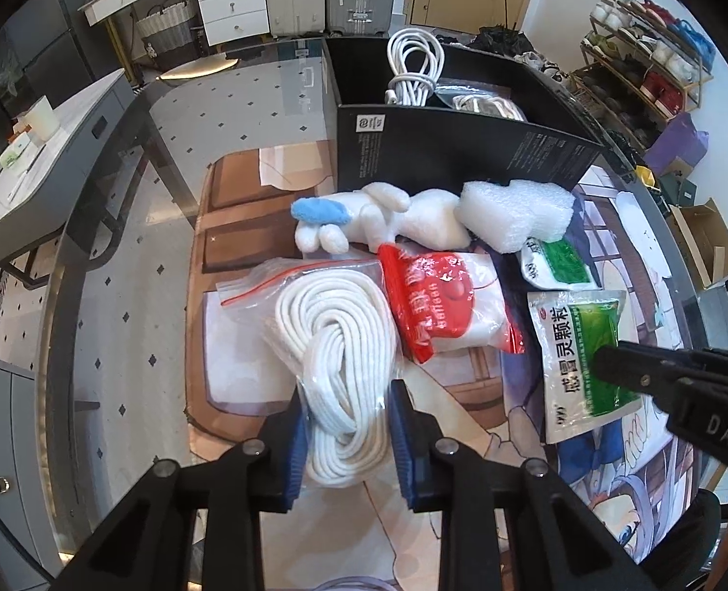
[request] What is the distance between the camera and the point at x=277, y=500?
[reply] I'd estimate 6.0 cm.
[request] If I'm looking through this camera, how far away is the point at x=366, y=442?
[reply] That's 10.4 cm.
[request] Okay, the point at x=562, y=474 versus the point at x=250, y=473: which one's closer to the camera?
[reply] The point at x=250, y=473 is nearer.
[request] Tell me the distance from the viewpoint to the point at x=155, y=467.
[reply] Around 5.6 cm.
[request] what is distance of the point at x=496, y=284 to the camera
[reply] Close to 14.5 cm.
